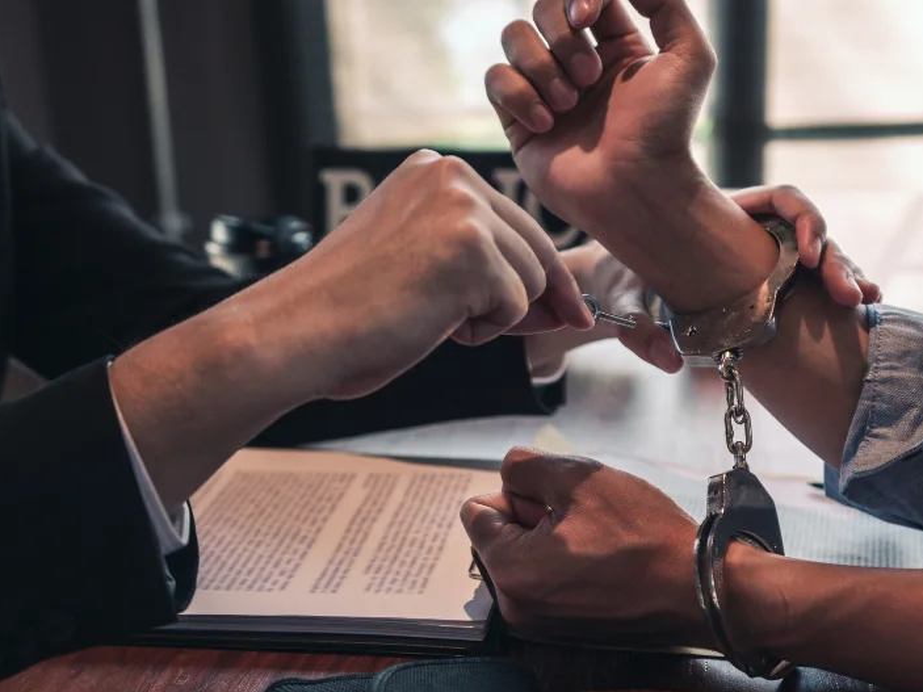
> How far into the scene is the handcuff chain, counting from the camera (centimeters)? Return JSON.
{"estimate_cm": 82.5}
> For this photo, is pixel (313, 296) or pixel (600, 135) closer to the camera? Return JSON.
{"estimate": "pixel (313, 296)"}
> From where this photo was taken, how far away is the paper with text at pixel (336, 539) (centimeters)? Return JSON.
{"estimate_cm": 87.7}
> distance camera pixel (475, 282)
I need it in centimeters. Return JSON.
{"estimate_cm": 71.6}
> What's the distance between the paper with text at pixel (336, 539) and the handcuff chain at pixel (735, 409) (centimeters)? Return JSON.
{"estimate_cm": 22.0}
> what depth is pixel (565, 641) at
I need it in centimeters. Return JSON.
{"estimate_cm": 78.0}
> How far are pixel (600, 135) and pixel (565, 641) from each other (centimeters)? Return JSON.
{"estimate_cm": 27.9}
